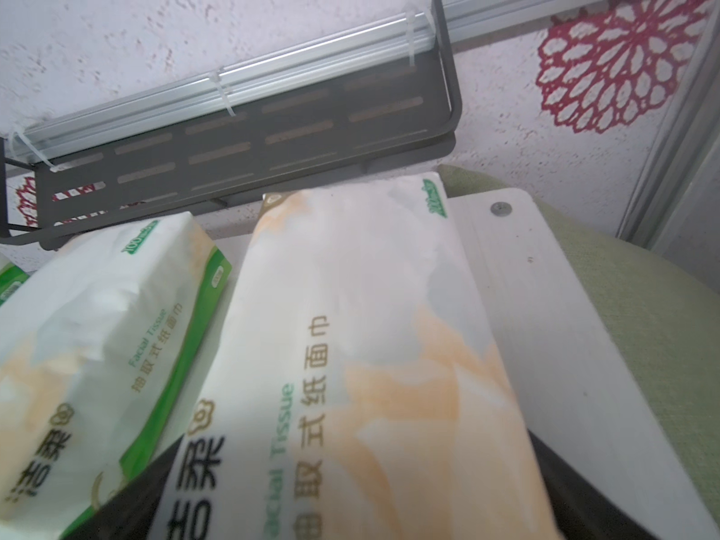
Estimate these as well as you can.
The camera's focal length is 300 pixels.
**Question:** In three-dimensional space, how far apart are the surface at (555, 371) and the surface at (114, 234)? Give it in centimetres.
**Answer:** 22.5 centimeters

**Question:** how far away is the surface at (114, 234) from the camera in this shot
Give it in centimetres.
**Answer:** 16.4 centimeters

**Question:** Which sits in front relative to the camera, the surface at (195, 119) or the surface at (555, 371)?
**Answer:** The surface at (555, 371)

